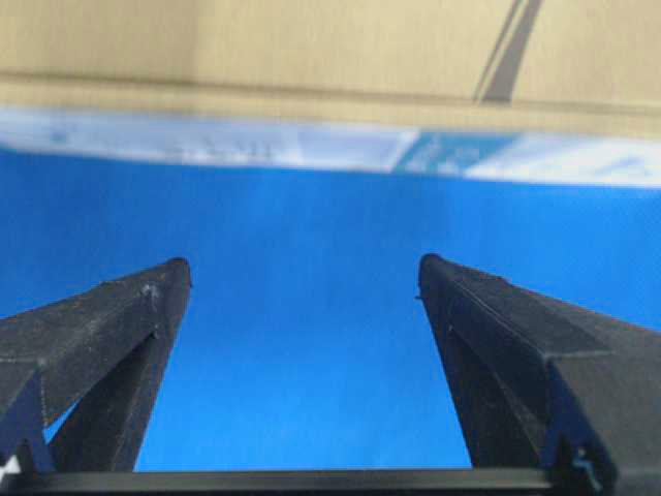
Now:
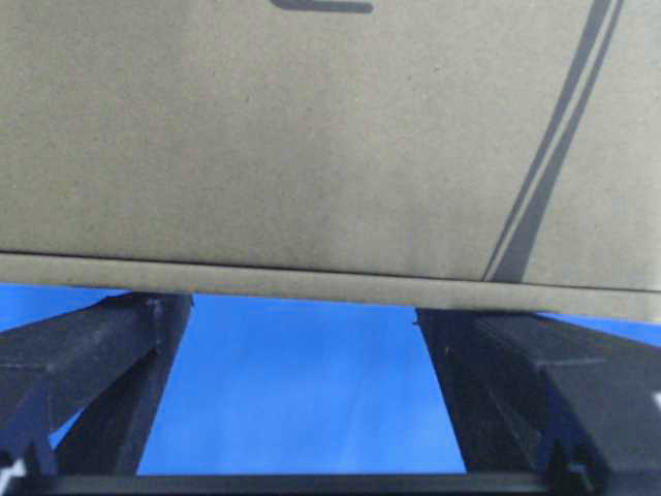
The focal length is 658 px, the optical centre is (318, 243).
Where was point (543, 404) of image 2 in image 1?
on the gripper
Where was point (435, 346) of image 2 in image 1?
on the gripper
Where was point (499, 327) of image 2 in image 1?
on the gripper
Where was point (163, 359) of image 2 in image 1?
on the gripper
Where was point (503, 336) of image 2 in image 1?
on the gripper
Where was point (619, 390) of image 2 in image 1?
on the gripper
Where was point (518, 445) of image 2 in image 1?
on the gripper
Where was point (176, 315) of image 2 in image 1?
on the gripper
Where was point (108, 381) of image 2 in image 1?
on the gripper
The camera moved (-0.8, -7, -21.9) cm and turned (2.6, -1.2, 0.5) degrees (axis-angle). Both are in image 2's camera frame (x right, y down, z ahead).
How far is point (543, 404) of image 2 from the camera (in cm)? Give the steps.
Match in image 1: it moves with the camera, so can't triangulate
Estimated depth: about 9.2 cm
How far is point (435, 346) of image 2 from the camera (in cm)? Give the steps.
Match in image 1: it moves with the camera, so can't triangulate
Estimated depth: about 14.8 cm
